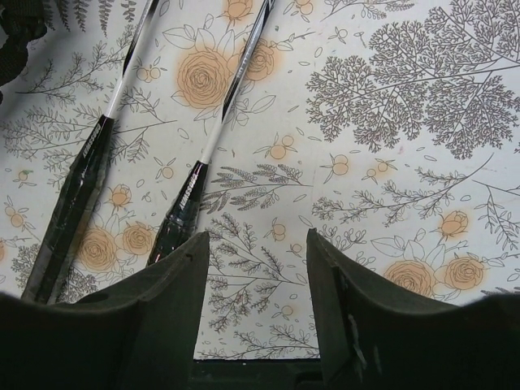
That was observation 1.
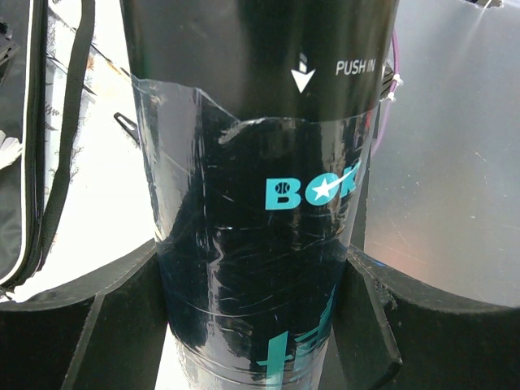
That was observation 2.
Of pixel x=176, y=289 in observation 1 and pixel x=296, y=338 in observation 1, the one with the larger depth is pixel x=296, y=338 in observation 1.
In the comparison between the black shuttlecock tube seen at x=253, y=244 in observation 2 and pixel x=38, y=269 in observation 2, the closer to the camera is the black shuttlecock tube seen at x=253, y=244 in observation 2.
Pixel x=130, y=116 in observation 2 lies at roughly 40.1 centimetres from the camera.
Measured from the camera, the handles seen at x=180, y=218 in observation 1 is 23.6 centimetres away.
